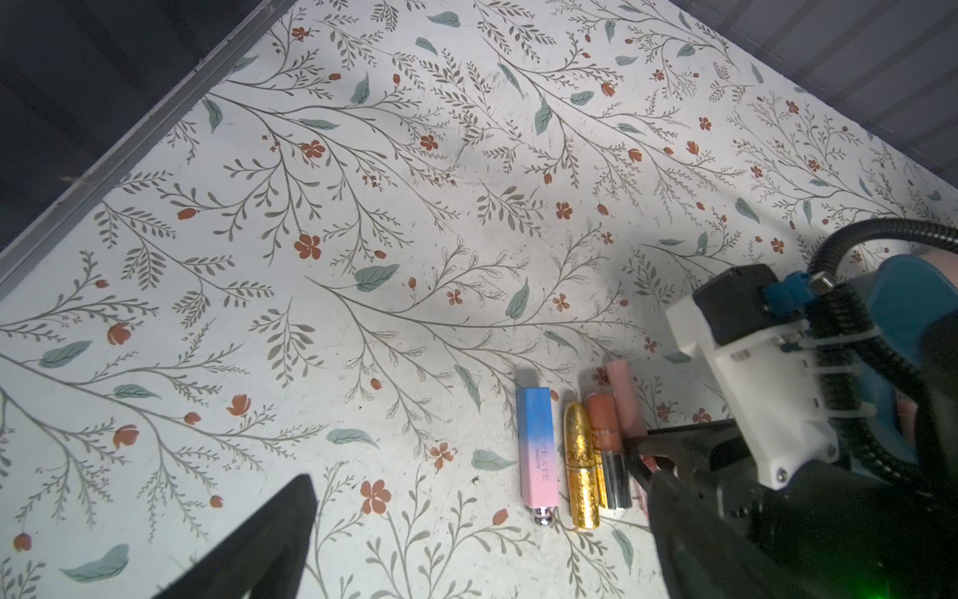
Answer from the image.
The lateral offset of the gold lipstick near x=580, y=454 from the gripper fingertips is 7cm to the right.
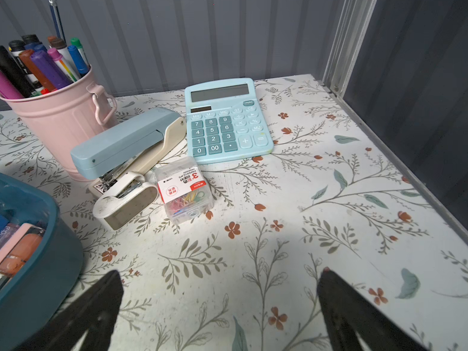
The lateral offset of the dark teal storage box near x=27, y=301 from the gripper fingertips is 14cm to the left.
